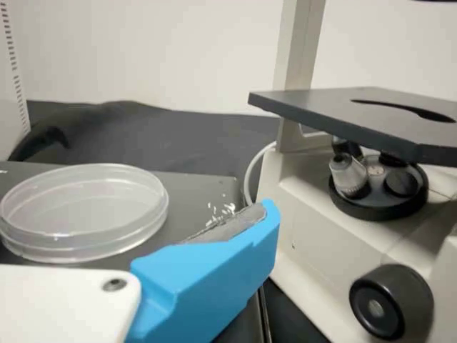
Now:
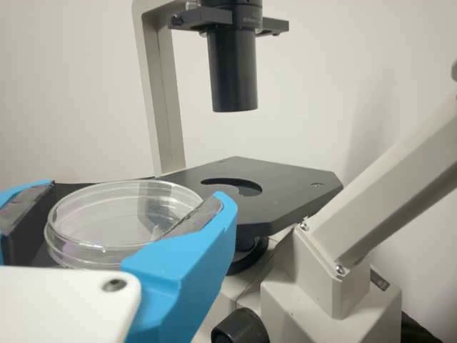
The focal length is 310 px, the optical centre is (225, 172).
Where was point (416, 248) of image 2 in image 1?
out of view
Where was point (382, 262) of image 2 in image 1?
out of view
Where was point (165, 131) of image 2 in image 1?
[306, 23]
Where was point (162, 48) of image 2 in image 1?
out of view
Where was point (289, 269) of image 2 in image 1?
out of view
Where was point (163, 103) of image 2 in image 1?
out of view
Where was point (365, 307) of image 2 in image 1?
out of view
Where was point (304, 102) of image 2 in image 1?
out of view
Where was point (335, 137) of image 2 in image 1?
out of view
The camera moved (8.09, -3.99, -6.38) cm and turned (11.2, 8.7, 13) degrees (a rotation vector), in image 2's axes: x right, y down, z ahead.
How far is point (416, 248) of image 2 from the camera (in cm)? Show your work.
Same point in image 1: out of view, so can't triangulate
Depth ≈ 37.9 cm
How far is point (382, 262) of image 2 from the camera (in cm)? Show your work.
Same point in image 1: out of view, so can't triangulate
Depth ≈ 40.7 cm
